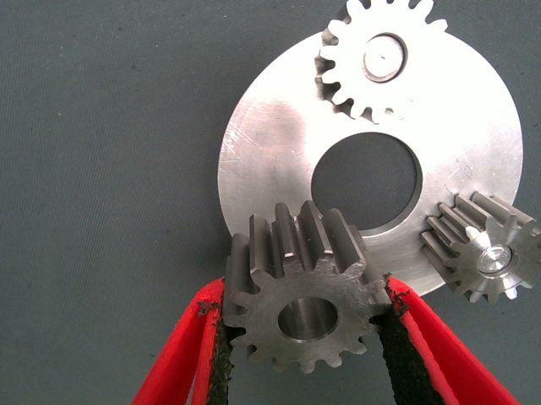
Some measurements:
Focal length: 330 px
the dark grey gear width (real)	3.6 centimetres
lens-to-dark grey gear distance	7.7 centimetres
